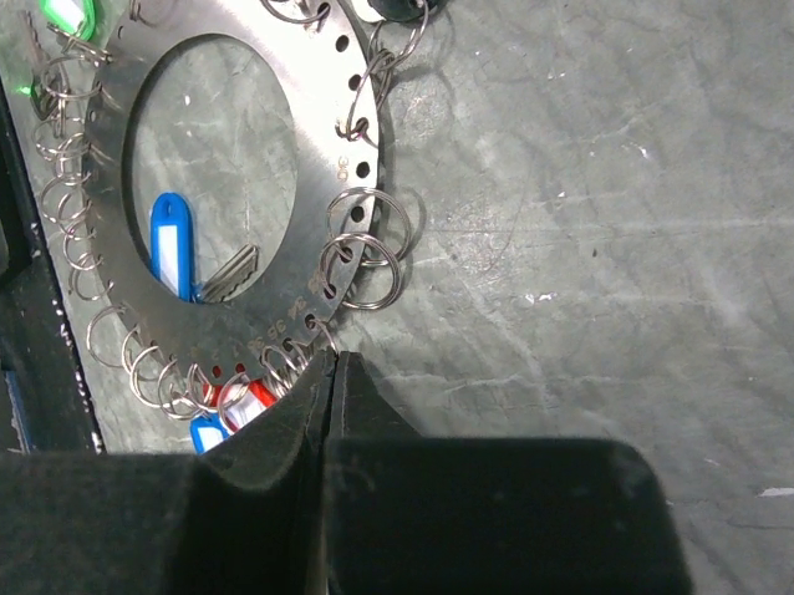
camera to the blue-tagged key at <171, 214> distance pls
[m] The depth is 0.192 meters.
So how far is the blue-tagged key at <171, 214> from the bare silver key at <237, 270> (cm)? roughly 3.7 centimeters
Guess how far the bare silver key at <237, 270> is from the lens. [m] Around 0.177 meters.
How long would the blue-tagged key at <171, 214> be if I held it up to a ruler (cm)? I'd put the blue-tagged key at <171, 214> at 3.4 centimeters.
